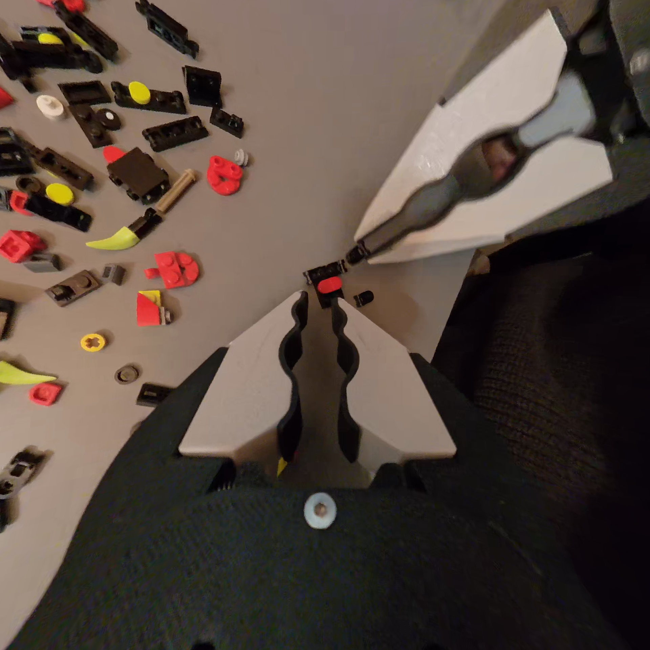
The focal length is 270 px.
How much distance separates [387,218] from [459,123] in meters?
0.04

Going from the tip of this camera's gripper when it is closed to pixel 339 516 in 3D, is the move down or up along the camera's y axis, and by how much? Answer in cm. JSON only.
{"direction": "down", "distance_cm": 5.0}

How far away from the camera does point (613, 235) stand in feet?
0.78

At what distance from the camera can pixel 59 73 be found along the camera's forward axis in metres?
0.12

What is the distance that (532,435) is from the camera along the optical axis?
157 millimetres

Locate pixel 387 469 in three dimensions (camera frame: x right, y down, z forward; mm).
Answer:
(14, 32, 60)

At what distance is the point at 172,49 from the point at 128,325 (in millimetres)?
139

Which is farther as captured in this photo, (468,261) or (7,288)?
(468,261)

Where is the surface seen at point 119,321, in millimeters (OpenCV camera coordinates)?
(-91, -2, 120)

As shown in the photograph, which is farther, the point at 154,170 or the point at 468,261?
the point at 468,261

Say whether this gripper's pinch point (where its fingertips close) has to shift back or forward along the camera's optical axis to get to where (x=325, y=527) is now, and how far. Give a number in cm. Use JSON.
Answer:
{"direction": "back", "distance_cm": 10.2}

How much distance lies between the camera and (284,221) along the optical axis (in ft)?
0.52

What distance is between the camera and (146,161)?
0.393 feet

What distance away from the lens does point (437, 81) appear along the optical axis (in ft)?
0.74

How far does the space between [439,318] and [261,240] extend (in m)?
0.14

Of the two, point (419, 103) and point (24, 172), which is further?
point (419, 103)

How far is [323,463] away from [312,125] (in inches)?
8.17

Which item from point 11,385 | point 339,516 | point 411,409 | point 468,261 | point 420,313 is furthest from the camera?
point 468,261

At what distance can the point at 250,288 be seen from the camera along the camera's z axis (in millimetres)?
147

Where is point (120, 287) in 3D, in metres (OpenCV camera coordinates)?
(-0.091, -0.016, 0.121)

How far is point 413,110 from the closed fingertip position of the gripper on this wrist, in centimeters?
17.7

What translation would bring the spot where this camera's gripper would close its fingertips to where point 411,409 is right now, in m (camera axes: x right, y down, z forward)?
(0.023, 0.037, -0.079)

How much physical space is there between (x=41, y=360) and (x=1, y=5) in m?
0.14

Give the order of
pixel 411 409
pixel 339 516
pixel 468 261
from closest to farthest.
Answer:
pixel 339 516, pixel 411 409, pixel 468 261

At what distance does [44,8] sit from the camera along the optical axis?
11.4 centimetres

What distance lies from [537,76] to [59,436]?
0.23 meters

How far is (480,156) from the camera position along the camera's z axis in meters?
0.24
